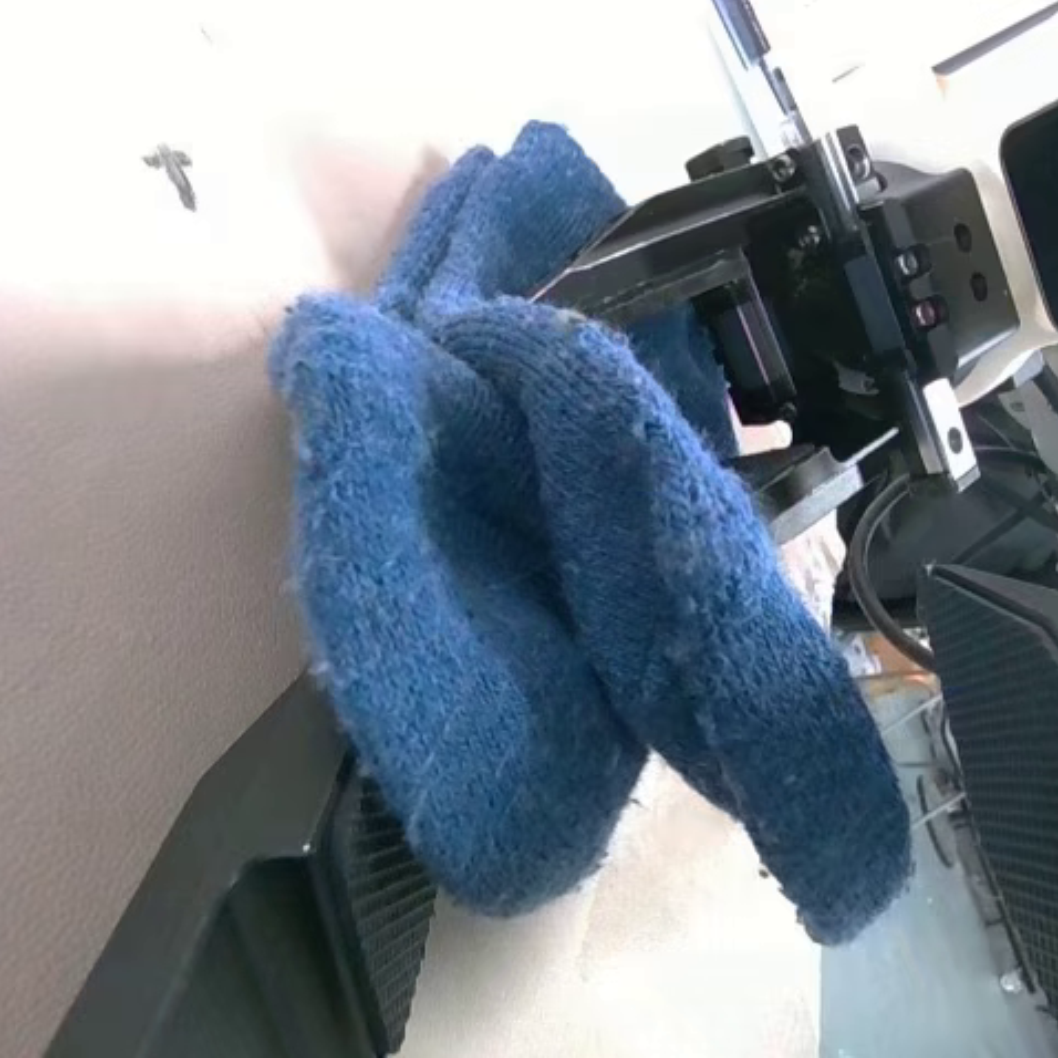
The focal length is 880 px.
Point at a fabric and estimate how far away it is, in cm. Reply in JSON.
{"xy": [545, 594], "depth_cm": 9.2}
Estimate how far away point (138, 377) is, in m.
0.090
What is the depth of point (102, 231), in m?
0.095
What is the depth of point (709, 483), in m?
0.083
